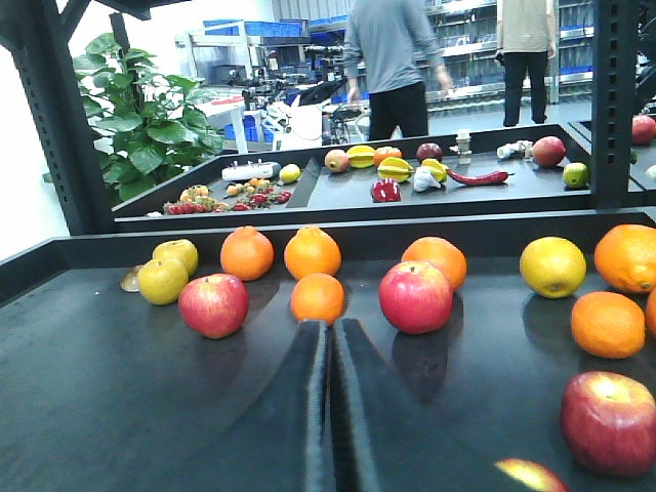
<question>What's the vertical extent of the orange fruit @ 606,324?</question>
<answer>Approximately 0.068 m</answer>
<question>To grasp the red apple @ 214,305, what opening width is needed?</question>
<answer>Approximately 0.095 m</answer>
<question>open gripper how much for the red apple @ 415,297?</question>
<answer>Approximately 0.091 m</answer>
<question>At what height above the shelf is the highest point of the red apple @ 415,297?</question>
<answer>Approximately 0.083 m</answer>
